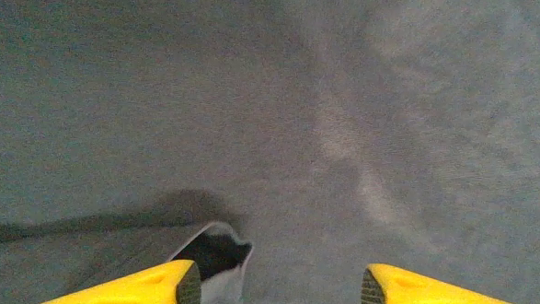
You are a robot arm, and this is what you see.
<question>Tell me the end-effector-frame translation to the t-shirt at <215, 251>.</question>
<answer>Left 0.032m / down 0.050m / forward 0.067m.</answer>
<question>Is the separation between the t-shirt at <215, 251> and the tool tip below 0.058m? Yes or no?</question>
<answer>No.</answer>
